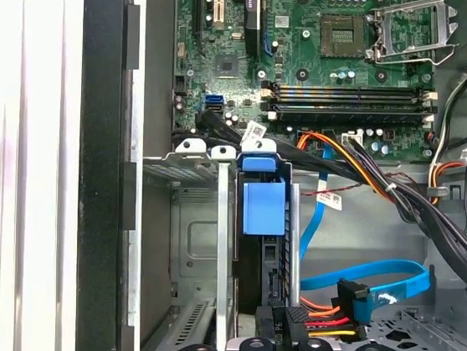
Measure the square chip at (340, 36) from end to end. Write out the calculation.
Real size ≈ 4.1 cm
Edges: (321, 36), (364, 36)
Size in the image = 364 − 321 = 43 px
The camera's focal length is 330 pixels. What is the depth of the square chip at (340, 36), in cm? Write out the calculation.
Distance from the camera = focal length × real size / size in the image = 330 × 4.1 / 43 = 31.5 cm
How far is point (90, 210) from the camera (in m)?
0.148
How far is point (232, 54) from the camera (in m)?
0.311
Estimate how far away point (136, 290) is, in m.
0.155
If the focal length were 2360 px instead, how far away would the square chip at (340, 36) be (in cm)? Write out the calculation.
Distance from the camera = focal length × real size / size in the image = 2360 × 4.1 / 43 = 225.0 cm
